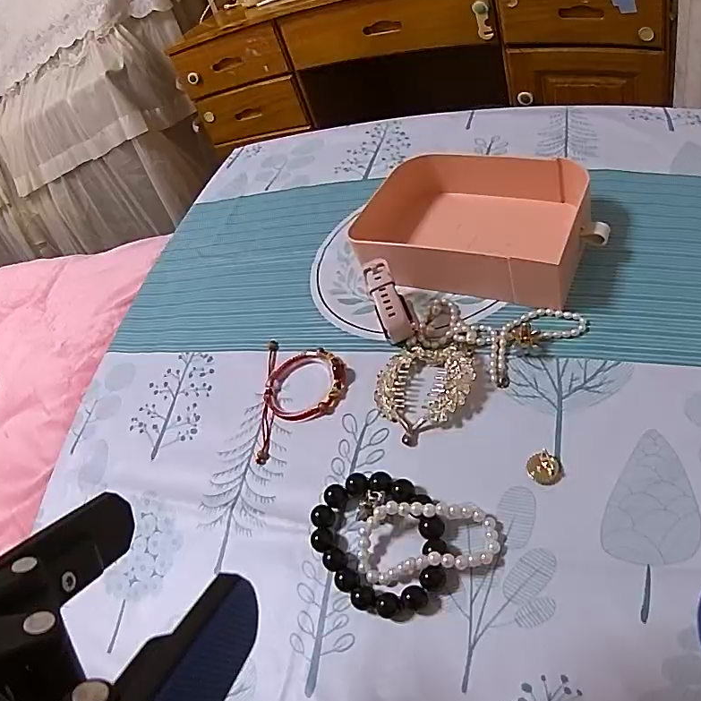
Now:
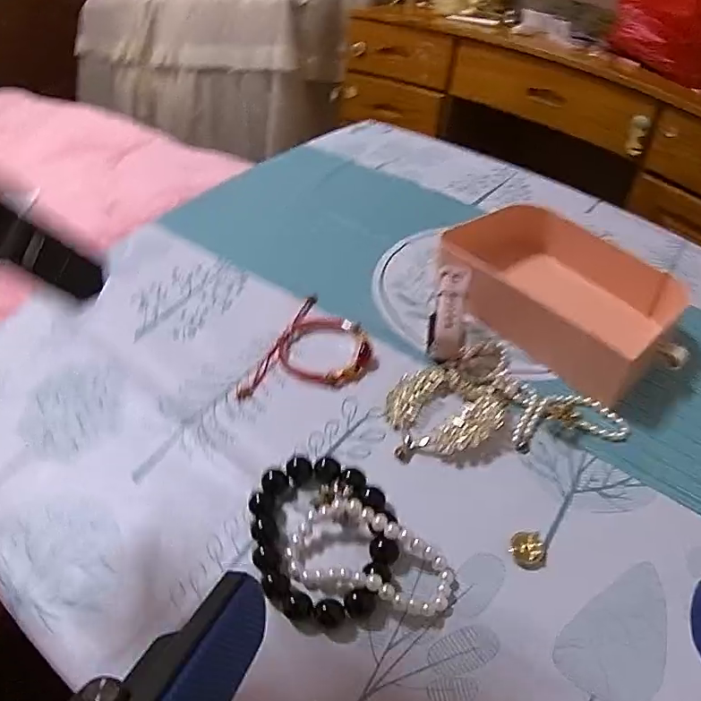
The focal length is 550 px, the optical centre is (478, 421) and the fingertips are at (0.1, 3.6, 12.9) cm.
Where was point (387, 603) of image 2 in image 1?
[452, 569]
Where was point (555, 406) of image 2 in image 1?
[514, 331]
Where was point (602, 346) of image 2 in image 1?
[528, 262]
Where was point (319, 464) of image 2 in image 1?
[349, 484]
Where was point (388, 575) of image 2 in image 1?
[443, 545]
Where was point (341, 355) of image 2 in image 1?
[321, 381]
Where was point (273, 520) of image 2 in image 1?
[337, 548]
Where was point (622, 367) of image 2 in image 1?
[554, 271]
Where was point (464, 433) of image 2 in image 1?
[449, 396]
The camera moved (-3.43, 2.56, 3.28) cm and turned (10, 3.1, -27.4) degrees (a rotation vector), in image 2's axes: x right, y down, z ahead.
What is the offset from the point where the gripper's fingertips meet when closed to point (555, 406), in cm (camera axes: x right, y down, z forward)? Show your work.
In image 1: (514, 331)
Lens distortion: small
With the camera's turn undone = (514, 331) rotated by (-10, -3.1, 27.4) degrees = (499, 444)
Parallax in x = 499 - 555 = -56 px
Pixels from centre = 499 - 478 = 21 px
Depth = (focal length * move right - pixels from centre * move ahead) / parallax = (550 * (-3.43) - 21 * 3.28) / (-56) = (-1886.5 - 68.88) / (-56) = -1955.38 / (-56) = 34.9 cm
Right of the camera = (x - centre x) * depth / focal length = (555 - 478) * 34.9 / 550 = 4.9 cm
Down from the camera = (y - centre y) * depth / focal length = (406 - 421) * 34.9 / 550 = -1.0 cm
Offset = (right, down, depth) - fingertips = (4.9, -1.0, 34.9) - (0.1, 3.6, 12.9) = (4.8, -4.6, 22.0) cm
Would the fingertips close on that exact spot? no
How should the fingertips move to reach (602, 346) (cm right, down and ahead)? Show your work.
In image 1: (528, 262)
Lens distortion: small
With the camera's turn undone = (528, 262) rotated by (-10, -3.1, 27.4) degrees = (541, 391)
Parallax in x = 541 - 602 = -61 px
Pixels from centre = 541 - 478 = 63 px
Depth = (focal length * move right - pixels from centre * move ahead) / parallax = (550 * (-3.43) - 63 * 3.28) / (-61) = (-1886.5 - 206.64) / (-61) = -2093.14 / (-61) = 34.3 cm
Right of the camera: about 8.0 cm
Down from the camera: about -4.9 cm
Offset = (right, down, depth) - fingertips = (8.0, -4.9, 34.3) - (0.1, 3.6, 12.9) = (7.9, -8.5, 21.4) cm
Would the fingertips close on that exact spot? no
